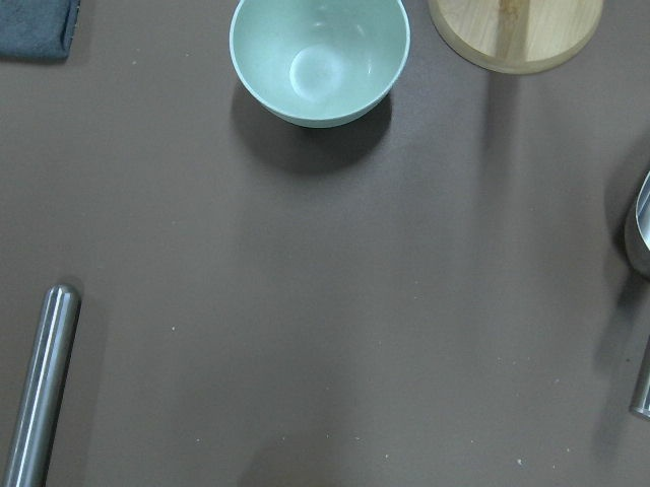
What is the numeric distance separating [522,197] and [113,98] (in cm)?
35.6

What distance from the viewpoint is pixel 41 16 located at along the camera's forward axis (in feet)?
1.349

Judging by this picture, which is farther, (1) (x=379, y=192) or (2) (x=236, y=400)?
(1) (x=379, y=192)

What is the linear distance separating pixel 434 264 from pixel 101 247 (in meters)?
0.270

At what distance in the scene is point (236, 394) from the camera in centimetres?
36.0

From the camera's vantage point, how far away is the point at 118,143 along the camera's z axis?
0.400 m

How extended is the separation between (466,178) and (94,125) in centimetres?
31.8

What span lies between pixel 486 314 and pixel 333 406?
138 millimetres

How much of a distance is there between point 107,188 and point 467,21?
33.5 centimetres

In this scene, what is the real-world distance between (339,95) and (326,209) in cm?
9.8

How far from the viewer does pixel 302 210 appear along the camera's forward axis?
1.261ft

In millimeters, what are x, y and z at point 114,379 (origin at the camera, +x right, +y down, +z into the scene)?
(-165, 107, 365)

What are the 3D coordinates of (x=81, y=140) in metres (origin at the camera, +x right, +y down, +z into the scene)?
(-0.209, -0.087, 0.401)

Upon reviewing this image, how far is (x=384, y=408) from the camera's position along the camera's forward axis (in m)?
0.354

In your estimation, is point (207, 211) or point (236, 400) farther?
point (207, 211)

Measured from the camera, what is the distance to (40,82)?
412 mm

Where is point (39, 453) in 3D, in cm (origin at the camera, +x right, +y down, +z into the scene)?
(-21.0, 15.4, 34.1)

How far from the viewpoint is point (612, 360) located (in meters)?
0.355

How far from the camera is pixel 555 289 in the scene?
1.202 feet

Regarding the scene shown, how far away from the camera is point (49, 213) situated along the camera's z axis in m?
0.390
